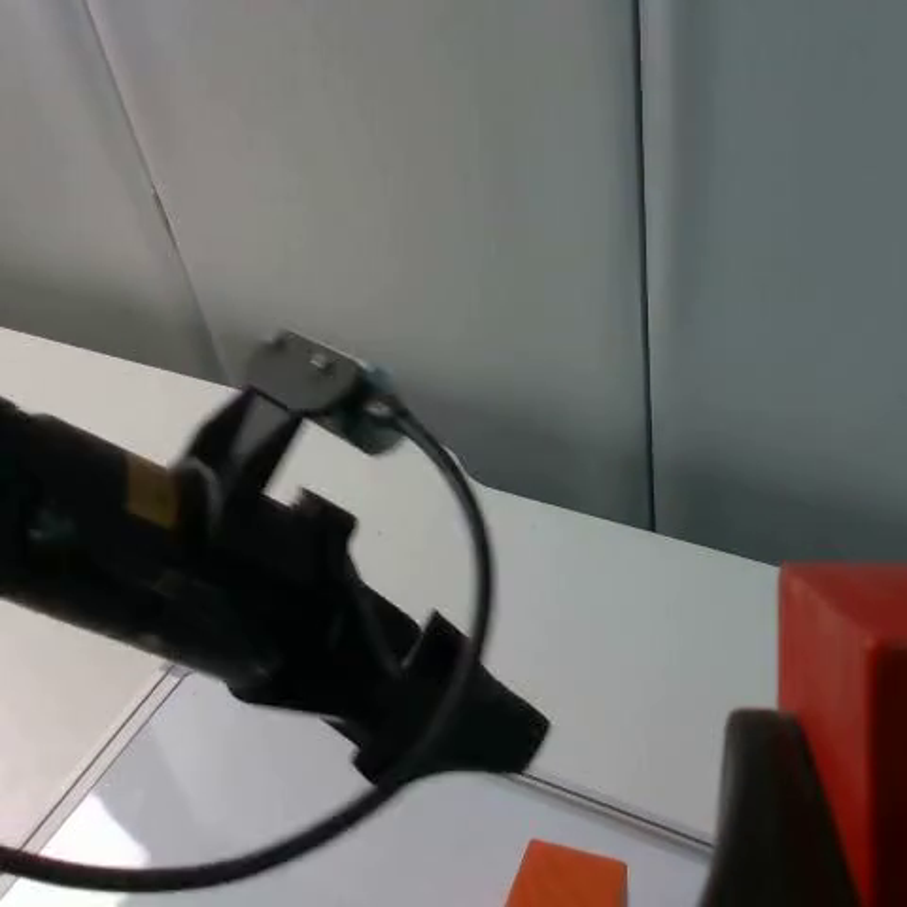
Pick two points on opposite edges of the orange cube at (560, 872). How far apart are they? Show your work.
Real size ≈ 5.2 cm
Edge pixels: (516, 872), (628, 872)
Apparent size = 628 − 516 = 112 px
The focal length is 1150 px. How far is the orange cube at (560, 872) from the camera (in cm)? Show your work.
Depth = focal length × real size ÷ apparent size = 1150 × 5.2 ÷ 112 = 53.4 cm
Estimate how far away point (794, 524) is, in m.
0.808
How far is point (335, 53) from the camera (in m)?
0.695
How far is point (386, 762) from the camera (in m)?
0.377
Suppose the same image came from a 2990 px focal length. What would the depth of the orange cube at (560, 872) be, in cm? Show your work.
Depth = focal length × real size ÷ apparent size = 2990 × 5.2 ÷ 112 = 138.8 cm
